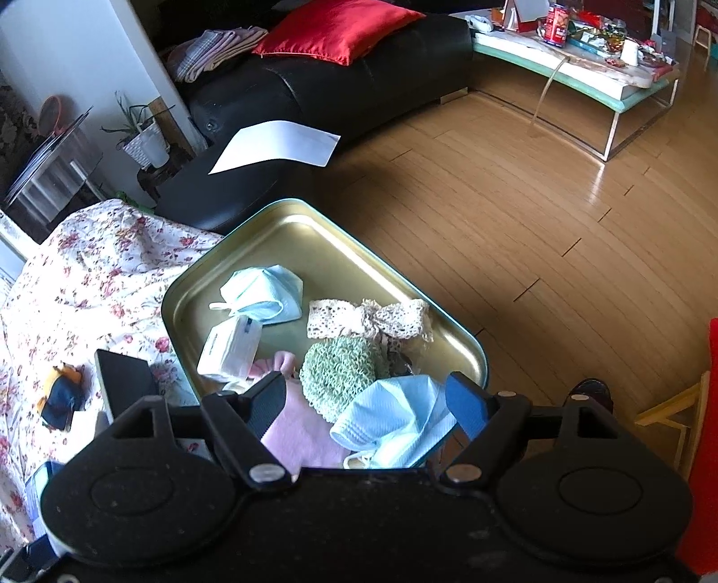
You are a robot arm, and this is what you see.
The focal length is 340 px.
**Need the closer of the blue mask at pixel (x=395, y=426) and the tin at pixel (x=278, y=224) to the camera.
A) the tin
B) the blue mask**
B)

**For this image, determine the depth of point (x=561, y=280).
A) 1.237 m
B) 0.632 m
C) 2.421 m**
B)

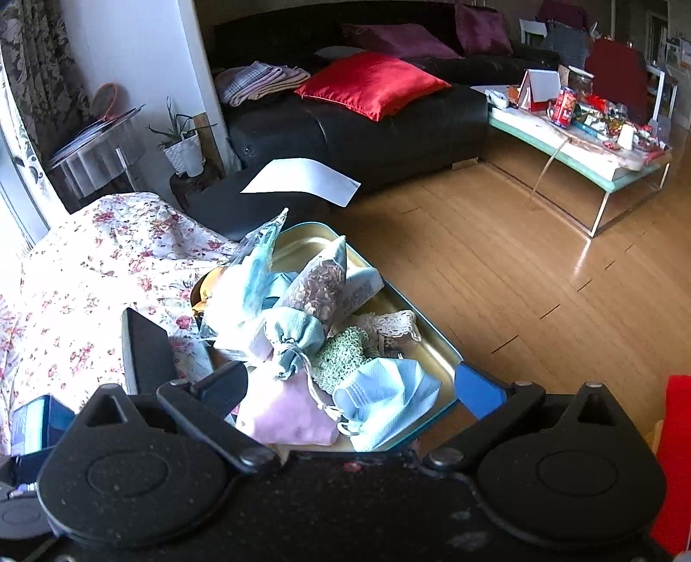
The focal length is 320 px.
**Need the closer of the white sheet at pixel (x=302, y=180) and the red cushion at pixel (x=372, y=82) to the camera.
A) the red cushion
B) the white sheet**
B)

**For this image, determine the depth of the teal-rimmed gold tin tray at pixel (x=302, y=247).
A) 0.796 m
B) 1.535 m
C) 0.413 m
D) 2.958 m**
C)

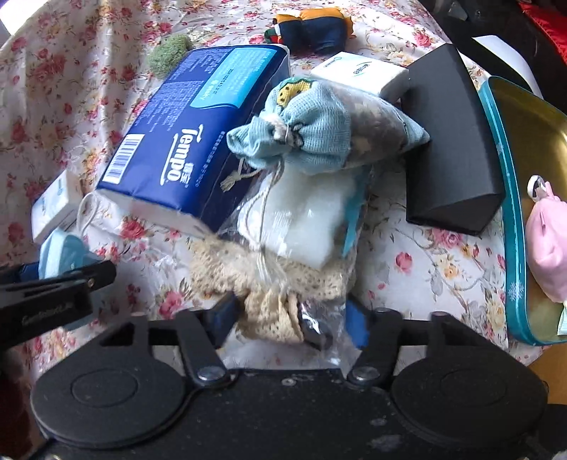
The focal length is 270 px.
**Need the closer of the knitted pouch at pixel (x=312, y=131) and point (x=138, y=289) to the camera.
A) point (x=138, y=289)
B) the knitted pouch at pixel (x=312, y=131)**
B)

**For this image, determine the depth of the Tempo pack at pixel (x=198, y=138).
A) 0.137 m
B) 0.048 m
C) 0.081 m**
A)

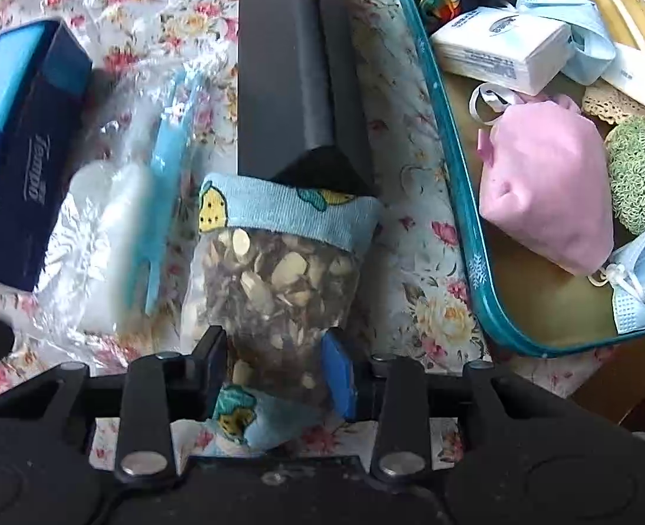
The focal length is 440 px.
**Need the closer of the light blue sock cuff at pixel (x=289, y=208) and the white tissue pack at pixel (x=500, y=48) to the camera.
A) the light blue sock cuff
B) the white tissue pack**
A)

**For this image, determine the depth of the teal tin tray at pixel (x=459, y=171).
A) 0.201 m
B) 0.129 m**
A)

